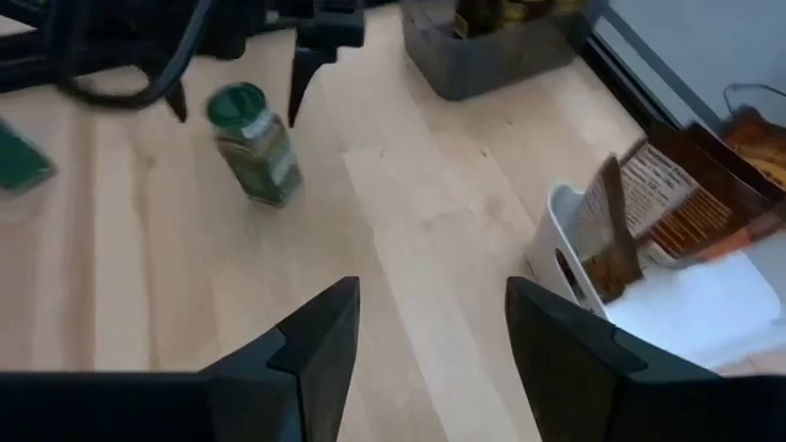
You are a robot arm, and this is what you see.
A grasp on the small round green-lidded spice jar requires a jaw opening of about 5.2 cm.
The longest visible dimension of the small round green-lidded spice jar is 11.3 cm.
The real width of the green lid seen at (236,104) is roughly 4.2 cm.
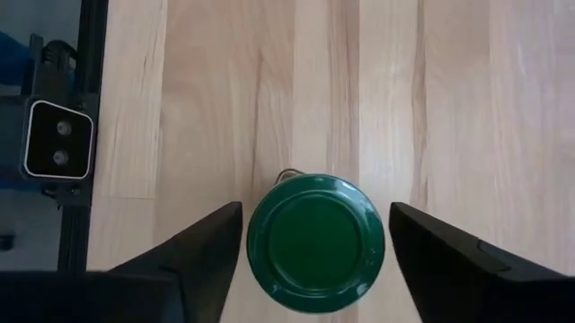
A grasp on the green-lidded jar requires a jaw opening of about 4.4 cm.
